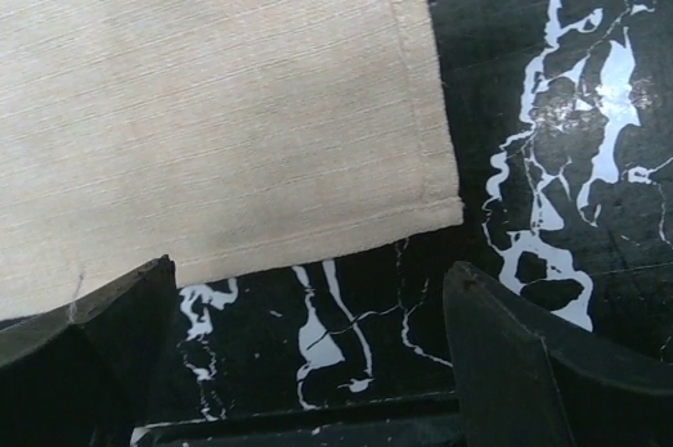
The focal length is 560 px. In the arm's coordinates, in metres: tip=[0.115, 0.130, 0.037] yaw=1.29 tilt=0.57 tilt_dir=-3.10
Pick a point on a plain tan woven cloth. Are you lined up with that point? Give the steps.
Plain tan woven cloth: at (115, 80)
Where the gripper would land: (324, 237)
Error right in the image ≈ -0.063 m
Error up in the image ≈ 0.048 m
Image right, in the arm's axes = (cos(yaw), sin(yaw)) = (cos(1.29), sin(1.29)) = (0.277, 0.961)
Image up, in the arm's axes = (-sin(yaw), cos(yaw)) = (-0.961, 0.277)
Move = error right × image right + error up × image up = -0.063 × (0.277, 0.961) + 0.048 × (-0.961, 0.277) = (-0.064, -0.047) m
Goal = tip + move = (0.115, 0.130) + (-0.064, -0.047) = (0.051, 0.083) m
Distance to move = √((-0.064)² + (-0.047)²) = 0.079 m
Lined up (within 0.02 m)? 0.079 ≥ 0.02, so no
